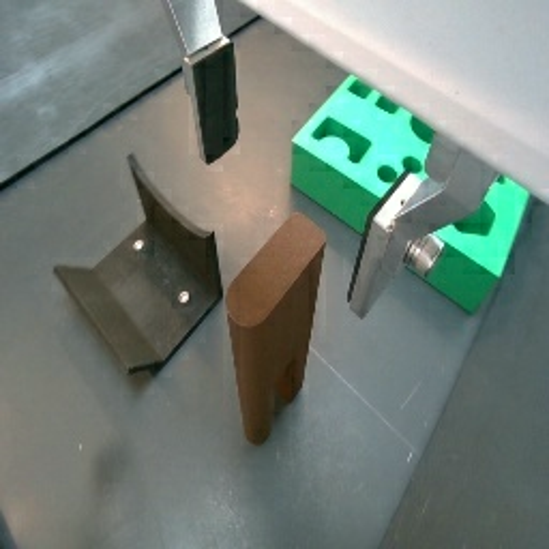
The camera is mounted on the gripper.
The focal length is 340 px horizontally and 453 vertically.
(1) What's the length of the vector from the surface at (391, 438) to the surface at (543, 236), in cm?
Solution: 23.9
(2) Estimate the camera's range to the surface at (543, 236). Give it in cm.
Solution: 34.9
(3) From this vantage point, how far off is the surface at (179, 507), in cm?
Solution: 25.7
